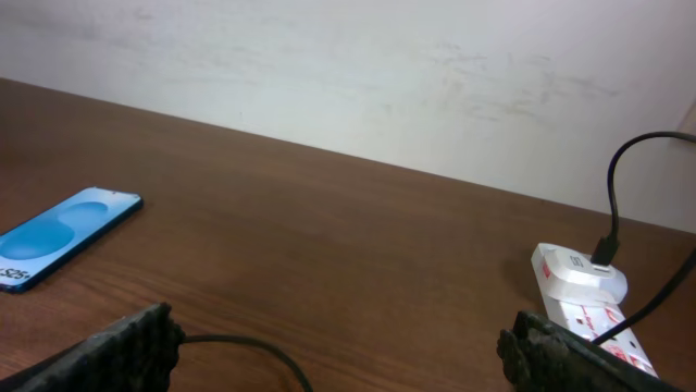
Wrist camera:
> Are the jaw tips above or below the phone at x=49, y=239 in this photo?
below
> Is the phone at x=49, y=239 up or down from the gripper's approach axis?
down
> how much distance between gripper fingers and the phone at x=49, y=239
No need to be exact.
~37 cm
